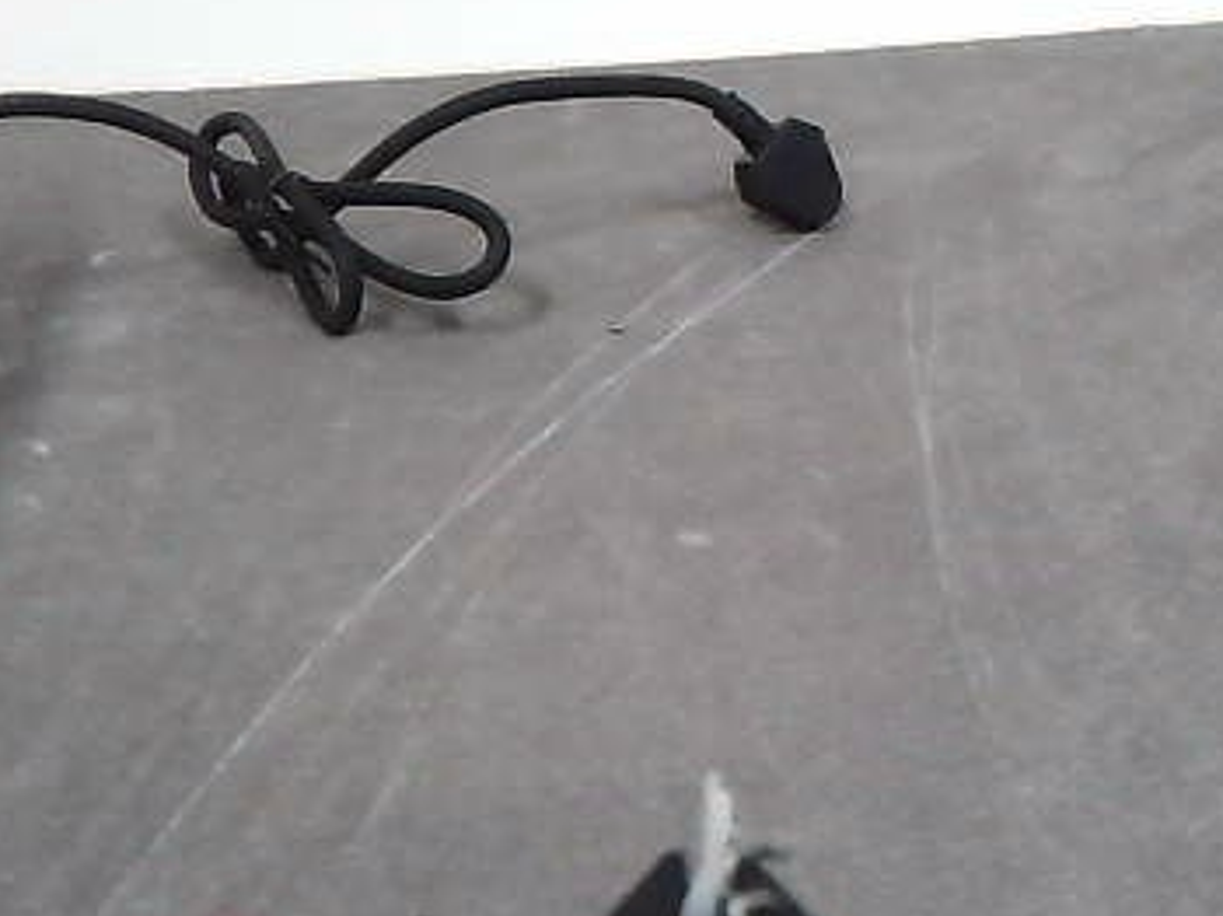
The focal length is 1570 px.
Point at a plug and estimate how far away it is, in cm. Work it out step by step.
Pixel: (791, 180)
Edge pixels: (762, 146), (835, 212)
Size in pixels = √((835 - 762)² + (212 - 146)²) = 98 px
Actual size ≈ 3.4 cm
Distance = focal length × actual size / size in pixels = 1570 × 3.4 / 98 = 54.5 cm
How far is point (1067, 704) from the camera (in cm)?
33.3
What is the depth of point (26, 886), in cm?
29.4
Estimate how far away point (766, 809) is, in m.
0.309
